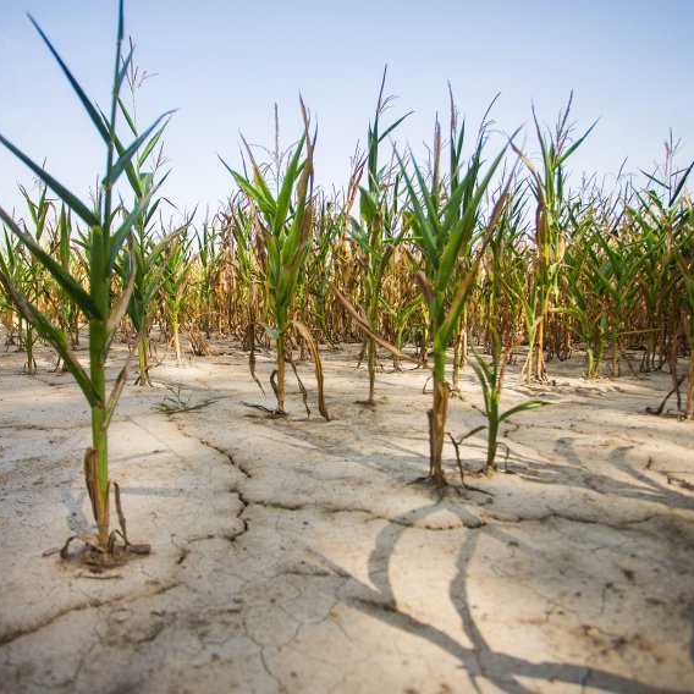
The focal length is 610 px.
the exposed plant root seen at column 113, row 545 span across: 5 inches.
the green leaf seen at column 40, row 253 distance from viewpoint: 39 inches.
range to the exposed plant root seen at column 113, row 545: 43 inches.
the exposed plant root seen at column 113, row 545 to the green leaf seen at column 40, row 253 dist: 21 inches.
